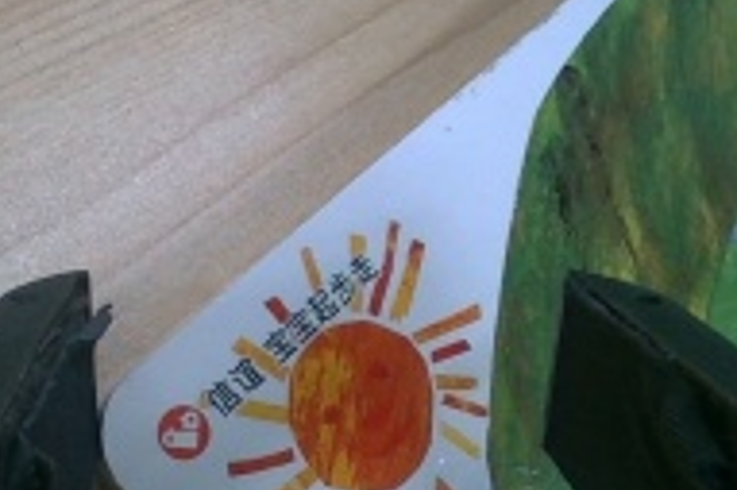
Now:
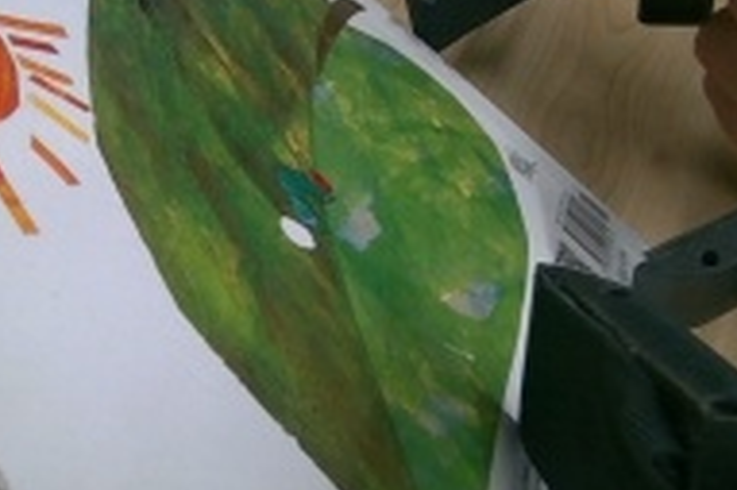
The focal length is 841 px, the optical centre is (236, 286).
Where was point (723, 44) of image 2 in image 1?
out of view
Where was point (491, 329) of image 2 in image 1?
out of view
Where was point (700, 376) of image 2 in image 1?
on the gripper
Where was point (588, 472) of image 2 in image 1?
on the gripper
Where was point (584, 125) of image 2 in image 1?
out of view
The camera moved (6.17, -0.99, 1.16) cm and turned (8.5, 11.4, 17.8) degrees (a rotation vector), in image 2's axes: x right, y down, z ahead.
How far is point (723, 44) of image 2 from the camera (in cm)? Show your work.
Same point in image 1: out of view, so can't triangulate
Depth by eye ≈ 22.0 cm
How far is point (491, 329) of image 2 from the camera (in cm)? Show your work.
Same point in image 1: out of view, so can't triangulate
Depth by eye ≈ 11.8 cm
